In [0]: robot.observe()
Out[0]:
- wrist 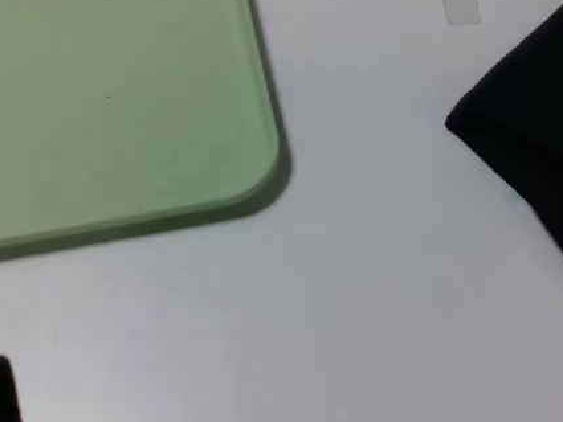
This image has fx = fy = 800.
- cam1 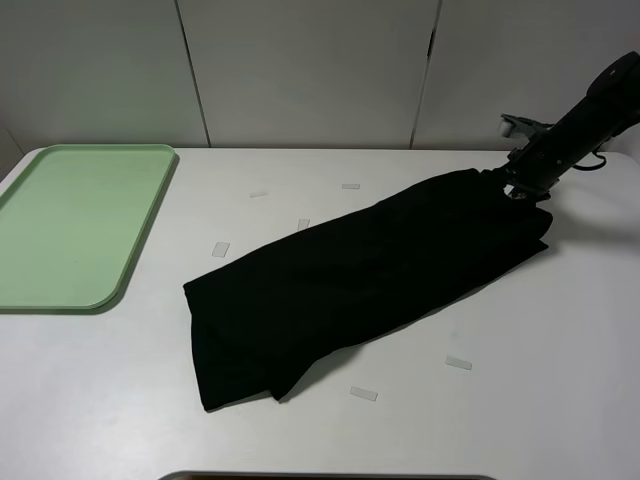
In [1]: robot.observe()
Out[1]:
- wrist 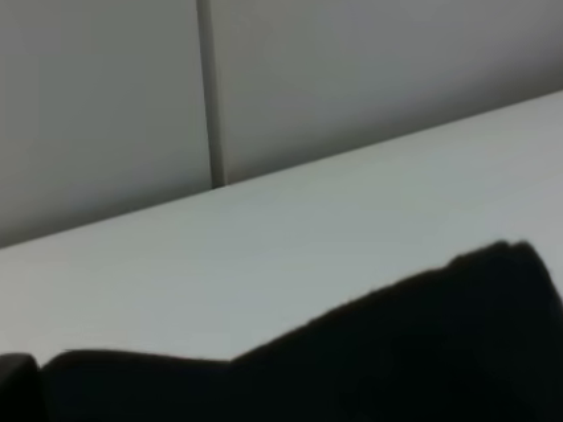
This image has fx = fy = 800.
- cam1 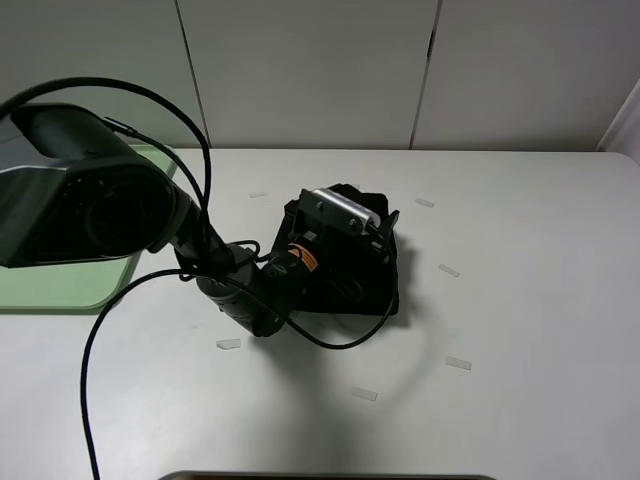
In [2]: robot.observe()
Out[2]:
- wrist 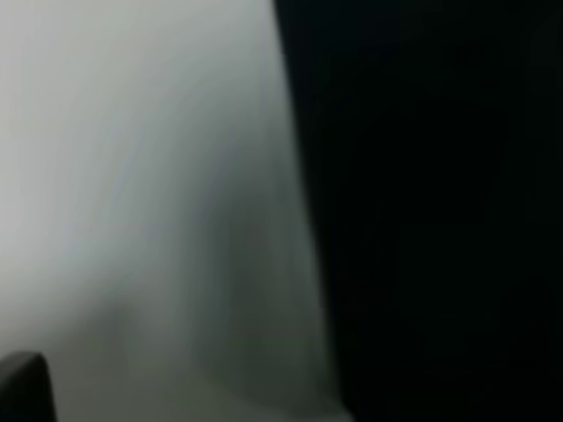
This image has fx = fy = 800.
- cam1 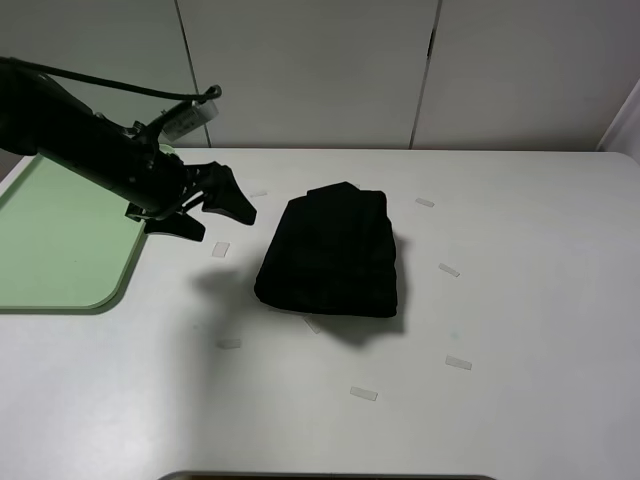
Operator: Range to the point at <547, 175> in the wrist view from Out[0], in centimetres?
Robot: From where the picture was taken, the point at <547, 175> in the wrist view from Out[0] is about 40.4 cm away.
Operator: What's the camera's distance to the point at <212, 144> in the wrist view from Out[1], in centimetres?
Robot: From the lens, the point at <212, 144> in the wrist view from Out[1] is about 57.5 cm away.
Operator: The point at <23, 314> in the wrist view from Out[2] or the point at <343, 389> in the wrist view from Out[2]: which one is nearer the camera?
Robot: From the camera's viewpoint, the closer of the point at <23, 314> in the wrist view from Out[2] and the point at <343, 389> in the wrist view from Out[2] is the point at <23, 314> in the wrist view from Out[2].
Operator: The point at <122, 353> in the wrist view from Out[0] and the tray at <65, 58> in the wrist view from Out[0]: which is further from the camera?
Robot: Comparing the tray at <65, 58> in the wrist view from Out[0] and the point at <122, 353> in the wrist view from Out[0], the more distant object is the tray at <65, 58> in the wrist view from Out[0].
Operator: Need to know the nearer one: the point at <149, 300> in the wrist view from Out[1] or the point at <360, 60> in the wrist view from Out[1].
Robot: Comparing how far the point at <149, 300> in the wrist view from Out[1] and the point at <360, 60> in the wrist view from Out[1] are from the camera, the nearer is the point at <149, 300> in the wrist view from Out[1].
